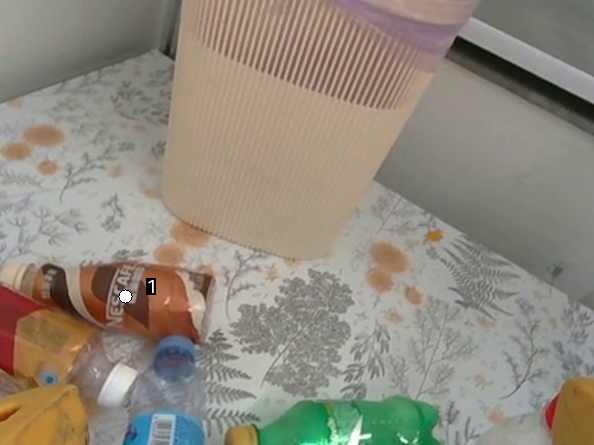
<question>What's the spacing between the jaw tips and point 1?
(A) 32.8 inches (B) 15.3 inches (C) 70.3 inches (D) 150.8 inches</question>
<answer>(B) 15.3 inches</answer>
